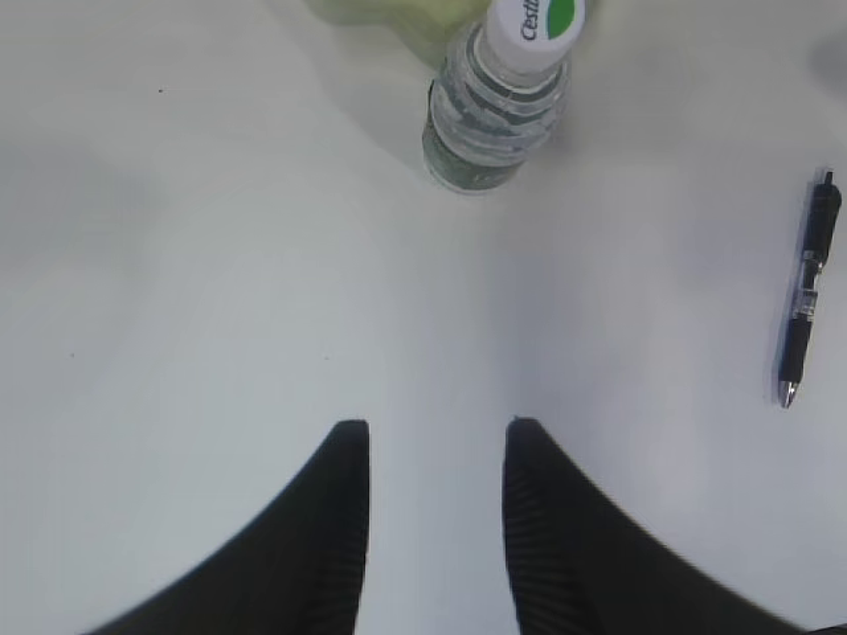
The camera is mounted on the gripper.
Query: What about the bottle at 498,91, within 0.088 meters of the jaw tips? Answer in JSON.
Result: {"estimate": false}
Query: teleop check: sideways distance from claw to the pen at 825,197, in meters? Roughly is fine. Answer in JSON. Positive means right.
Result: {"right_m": 0.24}
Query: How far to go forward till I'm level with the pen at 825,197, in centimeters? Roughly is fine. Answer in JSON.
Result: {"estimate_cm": 30}
